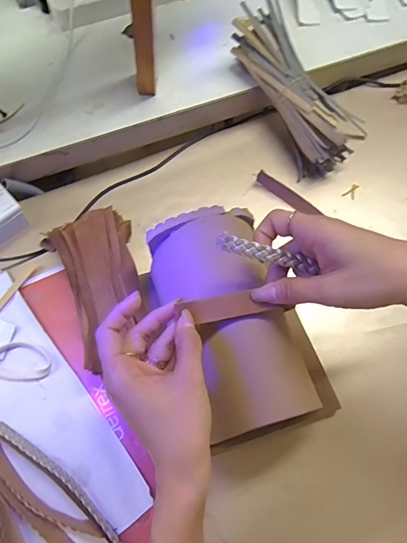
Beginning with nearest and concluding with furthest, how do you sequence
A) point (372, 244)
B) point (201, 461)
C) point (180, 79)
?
1. point (201, 461)
2. point (372, 244)
3. point (180, 79)

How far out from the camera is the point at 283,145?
54.6 cm

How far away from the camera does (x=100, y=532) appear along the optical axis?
0.329 m

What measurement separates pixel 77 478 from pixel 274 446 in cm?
19.8

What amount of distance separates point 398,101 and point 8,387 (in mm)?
639

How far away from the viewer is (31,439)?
0.370 m

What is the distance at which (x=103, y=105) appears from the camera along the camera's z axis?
1.710ft

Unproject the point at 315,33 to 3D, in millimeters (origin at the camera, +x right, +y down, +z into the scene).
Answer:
(161, -348, 606)

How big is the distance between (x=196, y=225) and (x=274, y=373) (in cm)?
14.9

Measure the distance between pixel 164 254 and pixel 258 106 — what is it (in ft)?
0.926

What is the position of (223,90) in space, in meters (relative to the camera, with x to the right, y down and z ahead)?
(0.025, -0.246, 0.548)

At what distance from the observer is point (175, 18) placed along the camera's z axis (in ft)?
1.981

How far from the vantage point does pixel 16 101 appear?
1.731 feet

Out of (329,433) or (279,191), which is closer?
(329,433)

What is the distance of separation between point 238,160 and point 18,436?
428 millimetres

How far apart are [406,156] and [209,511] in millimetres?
499

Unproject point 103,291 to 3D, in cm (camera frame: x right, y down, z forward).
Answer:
(-10.6, 2.2, 39.8)

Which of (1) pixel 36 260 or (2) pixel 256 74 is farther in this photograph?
(2) pixel 256 74

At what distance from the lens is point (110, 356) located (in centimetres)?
27.0

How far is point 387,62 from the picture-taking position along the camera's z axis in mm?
595

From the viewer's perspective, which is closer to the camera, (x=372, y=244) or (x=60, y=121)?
(x=372, y=244)

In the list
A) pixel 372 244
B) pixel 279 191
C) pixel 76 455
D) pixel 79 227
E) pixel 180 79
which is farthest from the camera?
pixel 180 79

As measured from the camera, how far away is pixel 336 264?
11.10 inches
